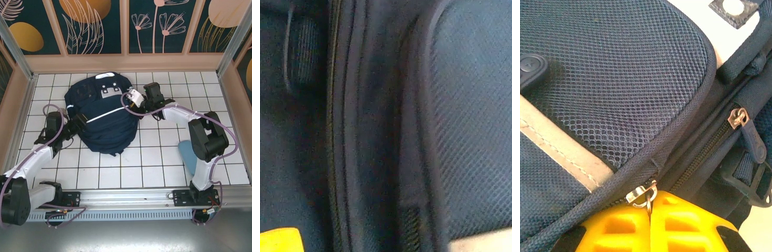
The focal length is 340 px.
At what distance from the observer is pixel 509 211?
13.4 cm

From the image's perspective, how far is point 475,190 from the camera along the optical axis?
0.416 feet

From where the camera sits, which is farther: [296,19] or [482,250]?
[296,19]

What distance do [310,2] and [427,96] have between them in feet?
0.29

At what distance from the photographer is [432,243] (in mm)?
117

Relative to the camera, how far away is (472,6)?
14.2 centimetres

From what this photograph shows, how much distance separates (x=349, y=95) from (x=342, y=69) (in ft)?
0.04

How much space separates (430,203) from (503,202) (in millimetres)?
34

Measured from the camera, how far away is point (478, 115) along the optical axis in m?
0.13

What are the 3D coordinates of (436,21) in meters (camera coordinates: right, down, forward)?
(0.020, -0.041, 0.131)

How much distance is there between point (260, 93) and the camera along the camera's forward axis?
0.16 metres

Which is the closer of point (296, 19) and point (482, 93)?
point (482, 93)

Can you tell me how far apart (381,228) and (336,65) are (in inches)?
2.65

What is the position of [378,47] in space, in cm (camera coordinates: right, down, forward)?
(-0.3, -3.3, 14.4)

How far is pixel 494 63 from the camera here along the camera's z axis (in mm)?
145

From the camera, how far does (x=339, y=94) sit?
5.47 inches

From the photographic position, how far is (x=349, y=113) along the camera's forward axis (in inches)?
5.35

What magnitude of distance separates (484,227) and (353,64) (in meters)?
0.08

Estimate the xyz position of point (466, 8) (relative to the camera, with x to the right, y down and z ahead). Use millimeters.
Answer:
(34, -49, 140)

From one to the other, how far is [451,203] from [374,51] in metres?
0.07
